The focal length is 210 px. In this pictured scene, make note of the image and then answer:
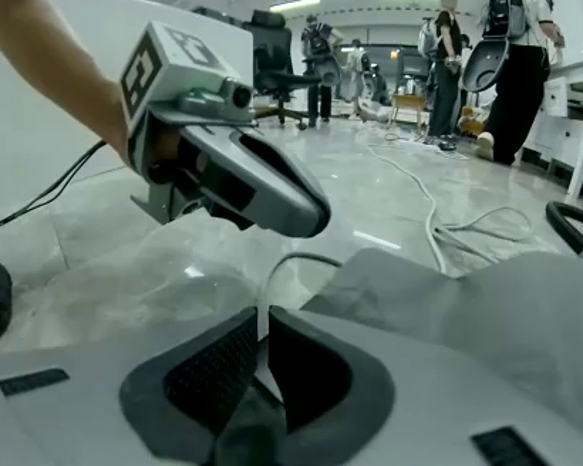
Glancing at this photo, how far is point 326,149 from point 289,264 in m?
0.757

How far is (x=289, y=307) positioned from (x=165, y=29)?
10.29 inches

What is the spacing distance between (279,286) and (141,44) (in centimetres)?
24.9

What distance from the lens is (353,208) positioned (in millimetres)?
396

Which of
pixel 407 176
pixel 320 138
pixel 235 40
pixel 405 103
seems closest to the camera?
pixel 407 176

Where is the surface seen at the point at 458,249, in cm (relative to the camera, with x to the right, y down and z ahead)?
(25.0, 3.0, 28.9)

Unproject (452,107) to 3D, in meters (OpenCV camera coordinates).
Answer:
(1.760, -1.251, 1.801)

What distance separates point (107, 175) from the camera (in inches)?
19.39

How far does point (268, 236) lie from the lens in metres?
0.301

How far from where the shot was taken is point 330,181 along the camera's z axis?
1.707ft

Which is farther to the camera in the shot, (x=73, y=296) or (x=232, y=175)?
(x=73, y=296)

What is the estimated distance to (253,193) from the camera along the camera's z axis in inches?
4.51

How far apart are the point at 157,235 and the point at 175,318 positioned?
0.158 meters

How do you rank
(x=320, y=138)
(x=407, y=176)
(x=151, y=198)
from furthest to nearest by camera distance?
(x=320, y=138), (x=407, y=176), (x=151, y=198)

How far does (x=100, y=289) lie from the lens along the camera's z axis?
18.4cm

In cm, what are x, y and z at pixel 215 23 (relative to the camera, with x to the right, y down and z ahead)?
(-30.0, -88.7, 61.9)

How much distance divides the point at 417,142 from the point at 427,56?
1.698 metres

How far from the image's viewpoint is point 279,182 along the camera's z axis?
0.388ft

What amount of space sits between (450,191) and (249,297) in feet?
1.943

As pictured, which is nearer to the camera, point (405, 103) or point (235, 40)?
point (235, 40)

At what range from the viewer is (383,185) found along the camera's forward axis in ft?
1.696

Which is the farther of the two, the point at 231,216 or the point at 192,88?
the point at 231,216

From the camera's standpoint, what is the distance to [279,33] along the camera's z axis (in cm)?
155.7
